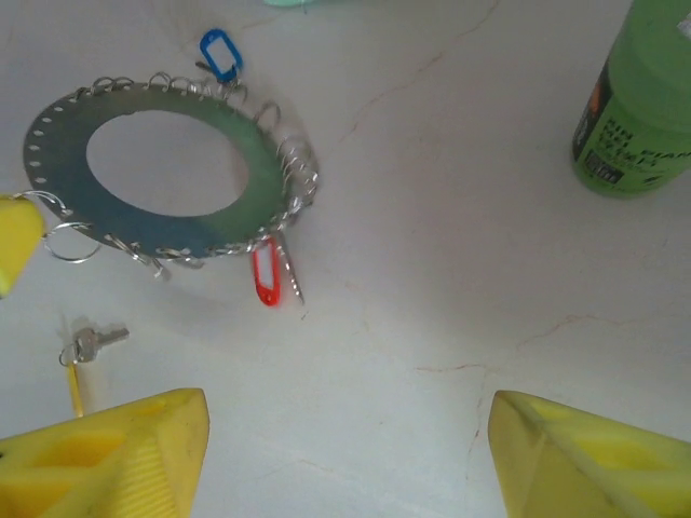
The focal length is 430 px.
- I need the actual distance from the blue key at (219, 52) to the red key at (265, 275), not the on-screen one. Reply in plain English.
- approx 17.0 cm
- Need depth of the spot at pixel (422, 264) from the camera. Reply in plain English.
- 23.9 cm, roughly.
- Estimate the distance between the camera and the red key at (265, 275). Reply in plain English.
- Approximately 27.2 cm.
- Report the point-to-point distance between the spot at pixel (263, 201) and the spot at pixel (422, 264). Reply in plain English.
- I'd say 10.2 cm.
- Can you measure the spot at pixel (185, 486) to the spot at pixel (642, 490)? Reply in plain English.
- ~7.8 cm
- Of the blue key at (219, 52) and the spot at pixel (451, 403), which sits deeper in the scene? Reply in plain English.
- The blue key at (219, 52).
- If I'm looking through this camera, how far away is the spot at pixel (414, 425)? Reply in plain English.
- I'd estimate 23.1 cm.
